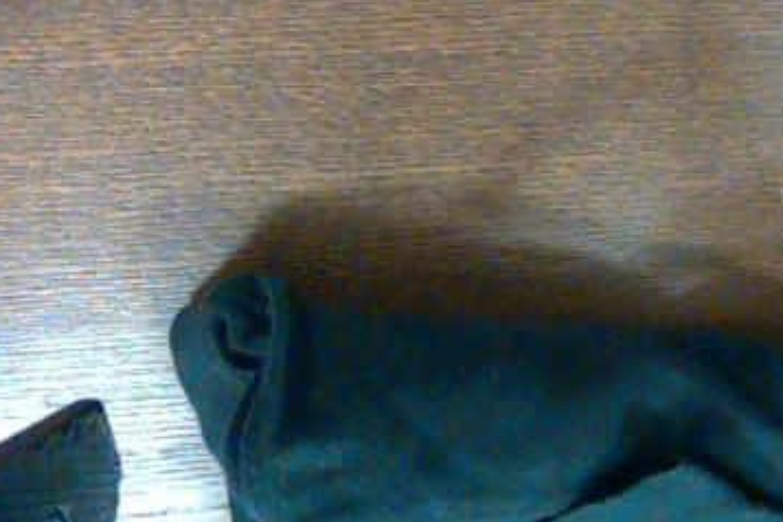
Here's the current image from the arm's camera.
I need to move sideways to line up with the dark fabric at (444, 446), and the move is 0.5 cm left.
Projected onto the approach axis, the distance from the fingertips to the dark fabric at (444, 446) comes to 5.7 cm.
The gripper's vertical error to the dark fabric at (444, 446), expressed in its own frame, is 6.2 cm down.
